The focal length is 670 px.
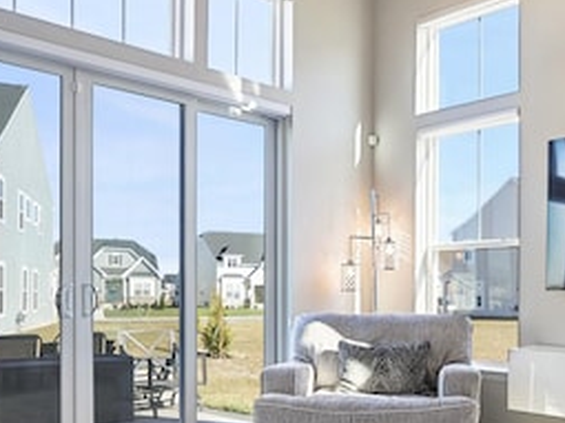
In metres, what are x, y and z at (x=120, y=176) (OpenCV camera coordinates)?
(-0.90, -0.18, 4.11)

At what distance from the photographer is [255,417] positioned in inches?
139

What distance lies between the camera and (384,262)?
16.4 ft

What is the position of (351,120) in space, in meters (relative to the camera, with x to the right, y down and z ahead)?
(0.55, -0.67, 5.15)

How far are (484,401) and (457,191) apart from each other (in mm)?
1507

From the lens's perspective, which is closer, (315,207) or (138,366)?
(138,366)

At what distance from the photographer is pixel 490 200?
14.7ft

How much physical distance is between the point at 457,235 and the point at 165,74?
2.19 metres

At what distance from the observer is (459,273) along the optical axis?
462 cm

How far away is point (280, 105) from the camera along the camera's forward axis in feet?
15.7

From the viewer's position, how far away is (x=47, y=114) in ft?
12.8

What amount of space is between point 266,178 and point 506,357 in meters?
2.08

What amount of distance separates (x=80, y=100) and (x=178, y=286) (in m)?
1.19

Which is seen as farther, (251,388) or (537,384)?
(251,388)

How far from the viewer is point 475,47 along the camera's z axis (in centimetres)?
470

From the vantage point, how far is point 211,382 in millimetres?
4385

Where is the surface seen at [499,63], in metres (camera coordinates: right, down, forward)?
(1.49, -1.00, 4.49)

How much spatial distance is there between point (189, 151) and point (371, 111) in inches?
62.8

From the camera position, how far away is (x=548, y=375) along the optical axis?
3.51 meters

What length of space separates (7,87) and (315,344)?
2.17 metres

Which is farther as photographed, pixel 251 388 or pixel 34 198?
pixel 251 388
